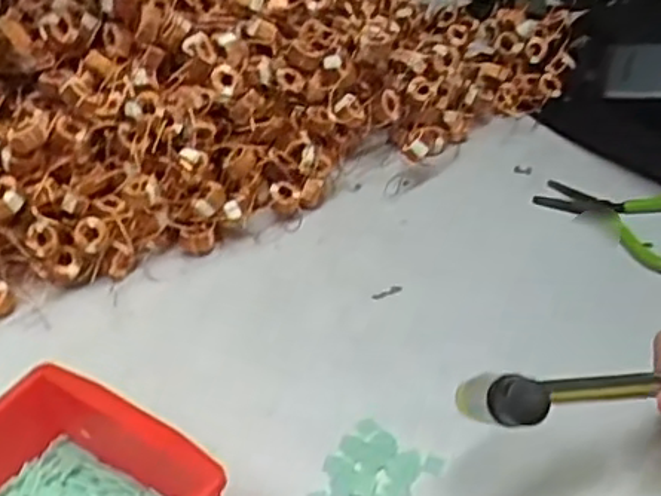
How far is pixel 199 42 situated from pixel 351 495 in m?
0.308

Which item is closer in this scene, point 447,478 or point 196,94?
point 447,478

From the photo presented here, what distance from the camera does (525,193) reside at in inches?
24.26

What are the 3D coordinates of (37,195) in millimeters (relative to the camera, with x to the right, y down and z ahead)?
(-190, -34, 543)

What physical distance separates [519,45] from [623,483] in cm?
39.3

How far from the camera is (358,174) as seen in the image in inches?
25.42

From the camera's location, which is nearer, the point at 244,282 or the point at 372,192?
the point at 244,282

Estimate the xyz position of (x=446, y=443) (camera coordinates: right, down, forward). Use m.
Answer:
(0.064, 0.108, 0.459)

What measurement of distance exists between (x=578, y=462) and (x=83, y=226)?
1.112ft

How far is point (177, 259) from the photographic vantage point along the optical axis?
1.927 feet

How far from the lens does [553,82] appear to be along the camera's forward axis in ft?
2.211

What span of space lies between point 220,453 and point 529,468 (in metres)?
0.168

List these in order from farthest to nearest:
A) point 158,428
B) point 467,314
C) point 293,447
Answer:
point 467,314 > point 293,447 > point 158,428

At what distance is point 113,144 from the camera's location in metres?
0.551

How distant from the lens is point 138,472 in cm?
42.7

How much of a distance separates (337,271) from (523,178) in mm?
170

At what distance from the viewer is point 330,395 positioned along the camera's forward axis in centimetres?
48.8

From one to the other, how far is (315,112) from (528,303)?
0.211 m

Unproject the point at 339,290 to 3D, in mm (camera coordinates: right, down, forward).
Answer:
(6, 28, 553)

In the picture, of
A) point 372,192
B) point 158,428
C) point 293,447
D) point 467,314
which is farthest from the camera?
point 372,192

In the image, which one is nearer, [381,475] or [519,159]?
[381,475]

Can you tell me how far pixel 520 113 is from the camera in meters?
0.674

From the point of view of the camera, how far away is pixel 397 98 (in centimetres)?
63.0
